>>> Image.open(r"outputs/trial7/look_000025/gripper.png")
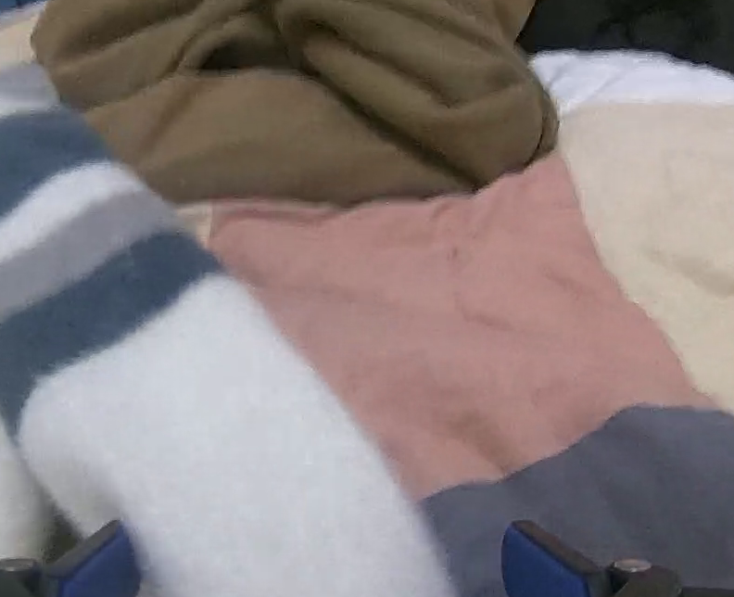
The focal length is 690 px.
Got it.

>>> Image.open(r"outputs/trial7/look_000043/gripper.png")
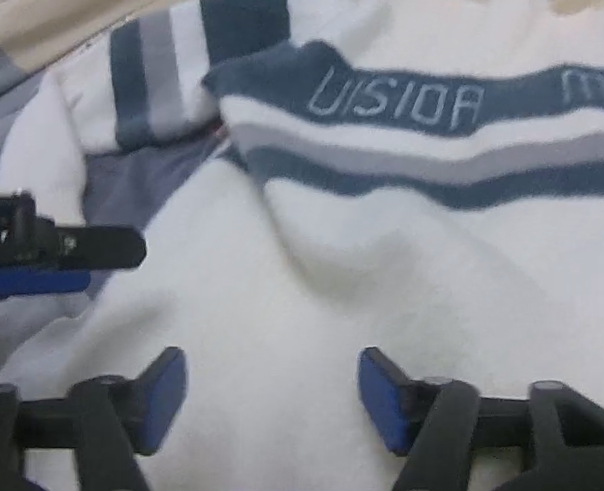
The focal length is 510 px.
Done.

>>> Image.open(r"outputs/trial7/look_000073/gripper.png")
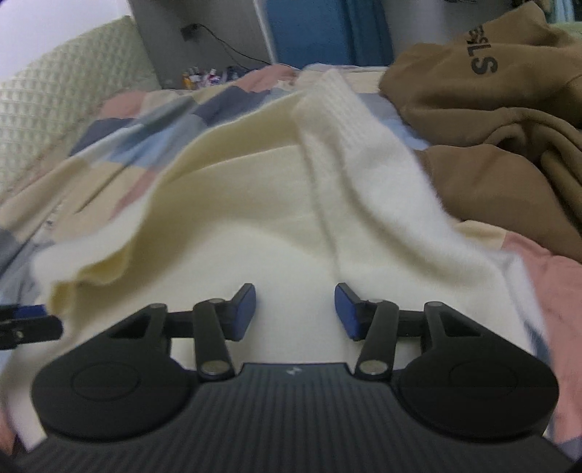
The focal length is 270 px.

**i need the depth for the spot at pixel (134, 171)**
474 millimetres

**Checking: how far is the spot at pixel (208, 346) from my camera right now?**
64 millimetres

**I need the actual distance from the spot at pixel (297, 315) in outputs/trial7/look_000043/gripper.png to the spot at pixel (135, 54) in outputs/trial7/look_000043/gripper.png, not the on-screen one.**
340 millimetres

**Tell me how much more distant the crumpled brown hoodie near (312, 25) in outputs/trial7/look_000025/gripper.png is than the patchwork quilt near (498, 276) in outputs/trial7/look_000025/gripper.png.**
85 millimetres

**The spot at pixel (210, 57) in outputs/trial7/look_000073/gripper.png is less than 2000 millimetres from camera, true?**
yes

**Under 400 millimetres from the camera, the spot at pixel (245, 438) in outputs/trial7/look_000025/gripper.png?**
yes

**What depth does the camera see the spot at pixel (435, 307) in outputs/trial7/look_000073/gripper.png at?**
82 millimetres

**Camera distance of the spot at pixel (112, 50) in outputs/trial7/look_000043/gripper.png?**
449 millimetres

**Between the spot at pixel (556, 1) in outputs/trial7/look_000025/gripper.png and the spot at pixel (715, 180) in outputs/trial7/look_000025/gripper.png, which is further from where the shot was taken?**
the spot at pixel (556, 1) in outputs/trial7/look_000025/gripper.png

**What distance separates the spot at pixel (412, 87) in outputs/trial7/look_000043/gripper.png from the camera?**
368 millimetres

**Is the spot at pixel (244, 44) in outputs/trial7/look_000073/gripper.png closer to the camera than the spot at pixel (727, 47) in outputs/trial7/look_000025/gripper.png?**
no

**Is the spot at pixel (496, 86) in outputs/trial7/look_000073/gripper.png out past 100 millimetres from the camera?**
yes

